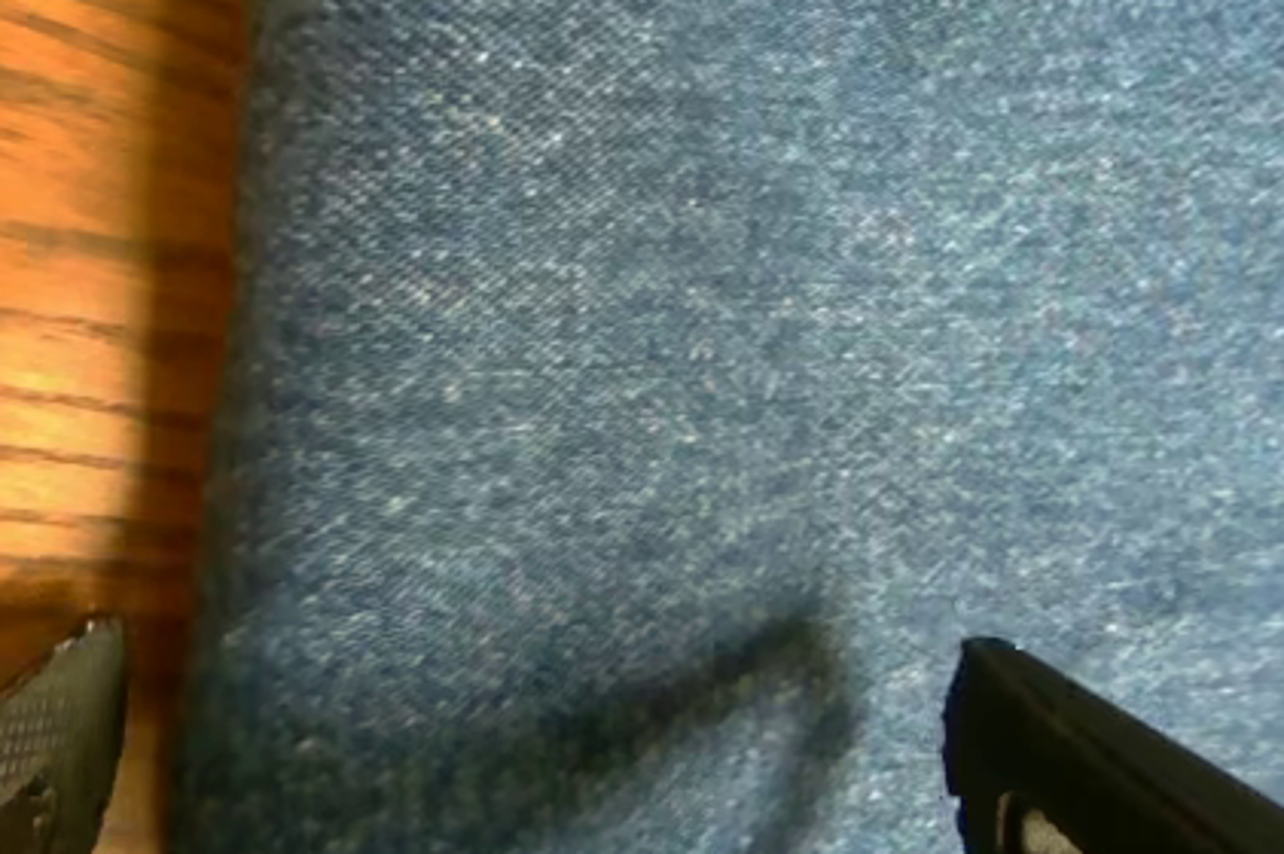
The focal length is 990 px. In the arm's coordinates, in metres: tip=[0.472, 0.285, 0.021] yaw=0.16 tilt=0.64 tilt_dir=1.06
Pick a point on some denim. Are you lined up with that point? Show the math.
Denim: pixel (864, 245)
Spot straight below the gripper: (522, 673)
Offset right in the picture ≈ 0.037 m
Offset up in the picture ≈ 0.043 m
Picture right, in the arm's axes = (cos(yaw), sin(yaw)) = (cos(0.16), sin(0.16)) = (0.987, 0.159)
Picture up, in the arm's axes = (-sin(yaw), cos(yaw)) = (-0.159, 0.987)
Move = offset right · picture right + offset up · picture up = 0.037 · (0.987, 0.159) + 0.043 · (-0.159, 0.987) = (0.030, 0.048) m
Goal = tip + move = (0.472, 0.285) + (0.030, 0.048) = (0.502, 0.333) m
Distance to move = √(0.030² + 0.048²) = 0.057 m
Lined up (within 0.02 m)? 0.057 ≥ 0.02, so no
